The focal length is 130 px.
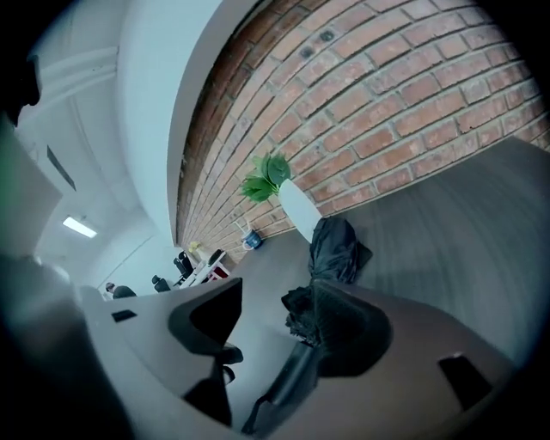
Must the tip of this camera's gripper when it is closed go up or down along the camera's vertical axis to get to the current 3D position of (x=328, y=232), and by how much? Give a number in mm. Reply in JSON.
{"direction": "up", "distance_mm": 23}

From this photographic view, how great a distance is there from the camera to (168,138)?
420mm

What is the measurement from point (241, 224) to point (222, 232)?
0.333 metres

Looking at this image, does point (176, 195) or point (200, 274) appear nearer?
point (176, 195)

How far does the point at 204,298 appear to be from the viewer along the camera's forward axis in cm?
5.5

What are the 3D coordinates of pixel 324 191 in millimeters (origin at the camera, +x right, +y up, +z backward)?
(165, 84, -409)

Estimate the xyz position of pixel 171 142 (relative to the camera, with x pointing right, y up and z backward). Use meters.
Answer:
(-0.472, 0.341, -0.449)

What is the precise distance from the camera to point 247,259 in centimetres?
66.3

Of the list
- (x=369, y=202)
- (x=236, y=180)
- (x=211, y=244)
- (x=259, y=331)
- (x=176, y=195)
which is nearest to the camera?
(x=259, y=331)

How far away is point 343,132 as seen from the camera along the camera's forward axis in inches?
11.13

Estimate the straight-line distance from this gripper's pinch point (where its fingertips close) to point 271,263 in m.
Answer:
0.387

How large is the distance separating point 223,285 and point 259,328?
0.962ft

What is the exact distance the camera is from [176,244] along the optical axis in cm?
305.0

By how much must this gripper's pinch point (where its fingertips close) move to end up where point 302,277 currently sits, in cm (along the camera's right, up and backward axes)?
(7.8, -10.4, -20.7)

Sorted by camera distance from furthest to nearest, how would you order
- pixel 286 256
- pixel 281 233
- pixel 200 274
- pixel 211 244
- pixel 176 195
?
pixel 211 244
pixel 200 274
pixel 176 195
pixel 281 233
pixel 286 256

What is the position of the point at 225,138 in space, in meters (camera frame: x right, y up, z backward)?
(-0.201, 0.319, -0.465)

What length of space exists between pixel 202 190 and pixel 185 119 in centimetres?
45.6

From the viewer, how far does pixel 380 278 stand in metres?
0.174

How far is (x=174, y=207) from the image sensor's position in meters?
1.118

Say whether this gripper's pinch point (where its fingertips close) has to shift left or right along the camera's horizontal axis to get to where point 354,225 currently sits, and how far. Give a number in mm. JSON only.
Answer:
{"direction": "right", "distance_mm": 228}

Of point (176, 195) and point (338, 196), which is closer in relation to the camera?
point (338, 196)

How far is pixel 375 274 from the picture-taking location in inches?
7.36

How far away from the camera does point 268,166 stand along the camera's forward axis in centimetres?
28.9

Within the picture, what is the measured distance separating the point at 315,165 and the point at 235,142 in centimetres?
31.9

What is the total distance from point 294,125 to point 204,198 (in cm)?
76.1

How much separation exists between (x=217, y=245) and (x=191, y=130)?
3.485 ft

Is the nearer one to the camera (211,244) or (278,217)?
(278,217)
